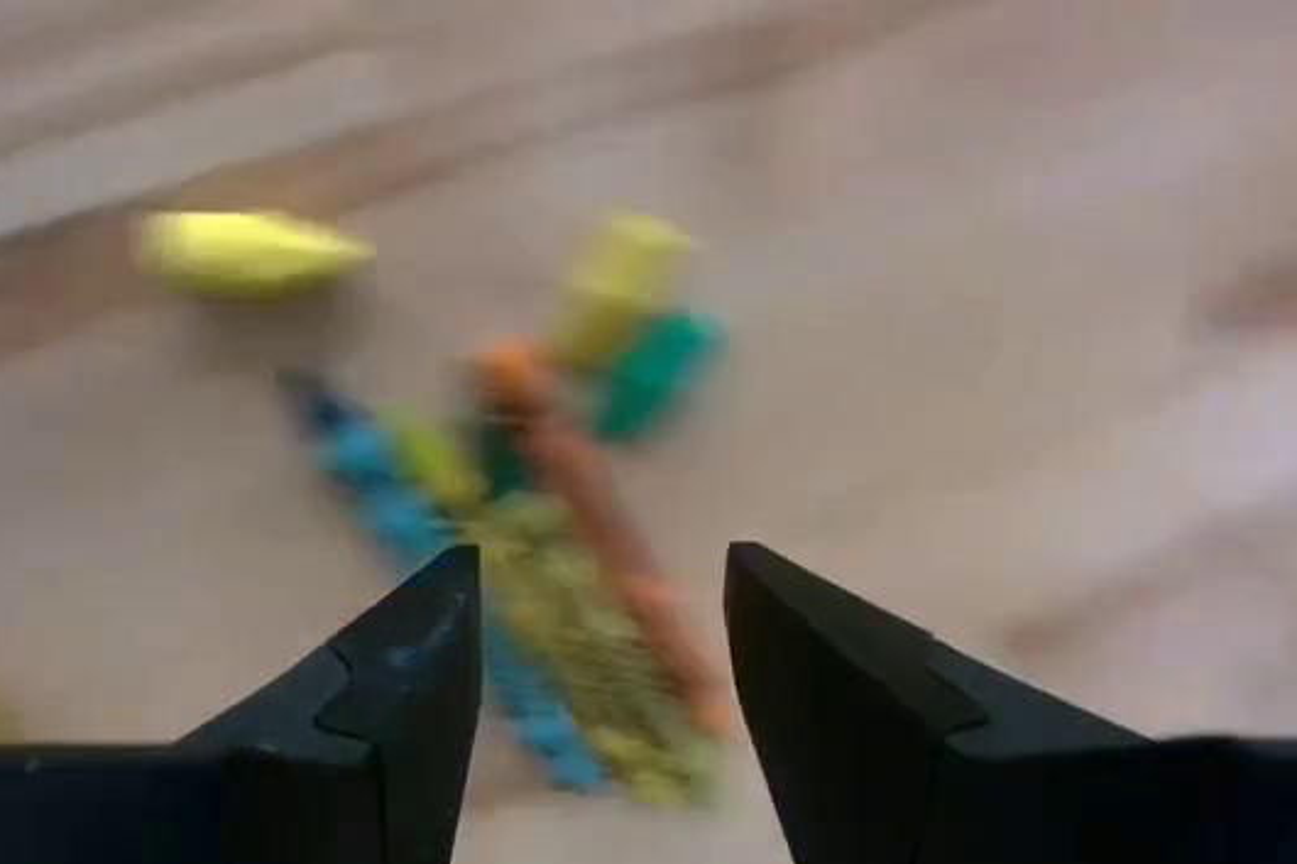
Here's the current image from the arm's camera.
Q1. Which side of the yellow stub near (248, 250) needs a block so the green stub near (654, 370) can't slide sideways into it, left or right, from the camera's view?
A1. right

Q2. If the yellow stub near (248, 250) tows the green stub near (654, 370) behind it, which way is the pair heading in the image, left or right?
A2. left

